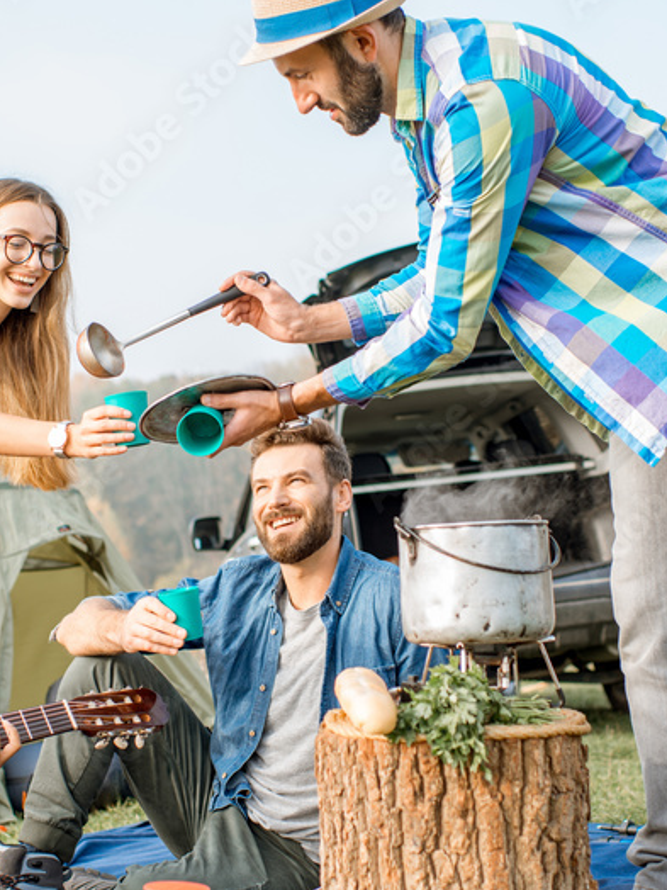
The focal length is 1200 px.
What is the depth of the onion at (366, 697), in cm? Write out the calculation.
Opposite edges: (347, 668), (386, 734)
Actual size ≈ 14.7 cm
Apparent size = sqrt((386 - 347)^2 + (734 - 668)^2) = 77 px
Depth = focal length * actual size / apparent size = 1200 * 14.7 / 77 = 229.1 cm
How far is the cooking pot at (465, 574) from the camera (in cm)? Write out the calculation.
Opposite edges: (400, 583), (552, 583)
Actual size ≈ 32.5 cm
Apparent size = 552 - 400 = 152 px
Depth = focal length * actual size / apparent size = 1200 * 32.5 / 152 = 256.6 cm
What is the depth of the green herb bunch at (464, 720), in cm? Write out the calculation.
Opposite edges: (429, 673), (551, 720)
Actual size ≈ 25.0 cm
Apparent size = sqrt((551 - 429)^2 + (720 - 673)^2) = 131 px
Depth = focal length * actual size / apparent size = 1200 * 25.0 / 131 = 229.0 cm
